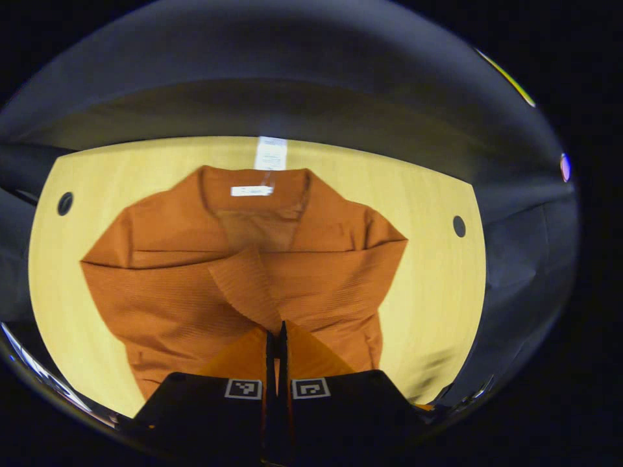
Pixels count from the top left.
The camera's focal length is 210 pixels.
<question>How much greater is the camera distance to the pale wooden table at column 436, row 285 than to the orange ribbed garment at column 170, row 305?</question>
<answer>Approximately 13.0cm.</answer>
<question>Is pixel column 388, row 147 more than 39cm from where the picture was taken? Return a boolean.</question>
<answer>False</answer>
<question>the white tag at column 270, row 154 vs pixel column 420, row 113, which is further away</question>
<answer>The white tag at column 270, row 154.</answer>
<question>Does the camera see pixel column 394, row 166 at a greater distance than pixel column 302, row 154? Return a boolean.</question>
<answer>True</answer>
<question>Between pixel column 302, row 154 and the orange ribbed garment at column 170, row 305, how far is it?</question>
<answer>Approximately 30.8cm.</answer>
